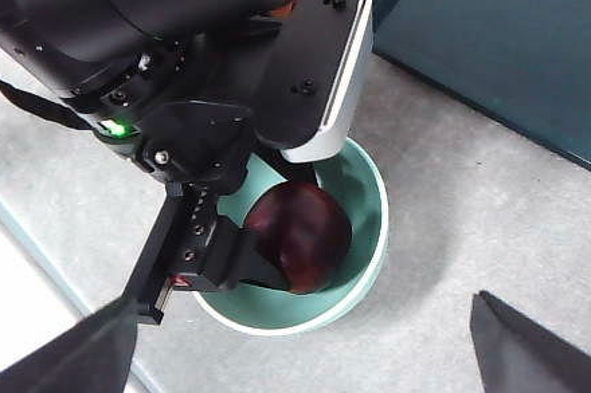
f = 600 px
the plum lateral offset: 0.002 m to the left
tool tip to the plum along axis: 0.157 m
